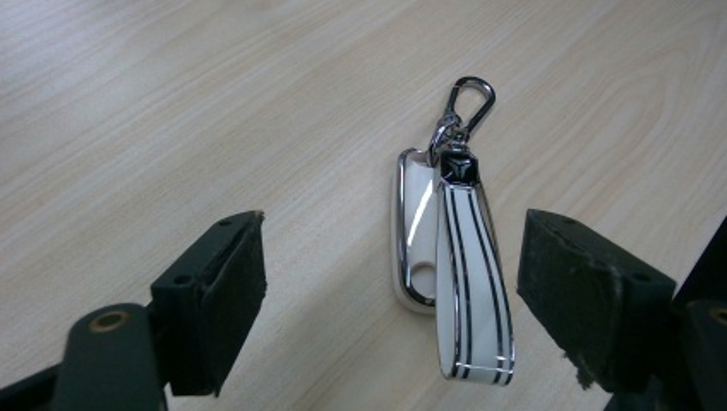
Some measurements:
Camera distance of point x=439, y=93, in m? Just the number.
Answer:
0.190
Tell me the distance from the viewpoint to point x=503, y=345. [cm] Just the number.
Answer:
11.0
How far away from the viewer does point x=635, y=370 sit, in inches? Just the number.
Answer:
2.7
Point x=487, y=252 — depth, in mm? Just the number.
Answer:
128
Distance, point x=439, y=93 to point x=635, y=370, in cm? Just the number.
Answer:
15.1
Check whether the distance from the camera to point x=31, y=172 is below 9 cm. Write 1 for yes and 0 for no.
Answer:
0
